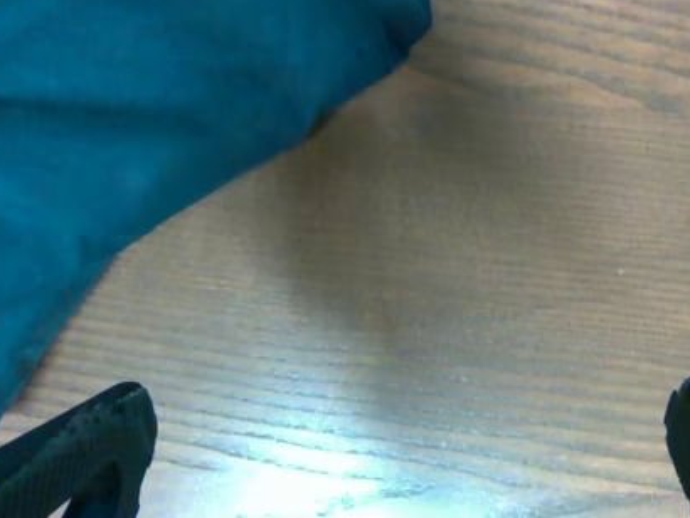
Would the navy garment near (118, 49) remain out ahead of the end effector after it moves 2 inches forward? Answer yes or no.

Yes.

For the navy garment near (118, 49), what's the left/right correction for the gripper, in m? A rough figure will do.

Left: 0.11 metres.

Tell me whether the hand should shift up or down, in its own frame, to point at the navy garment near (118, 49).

Up.

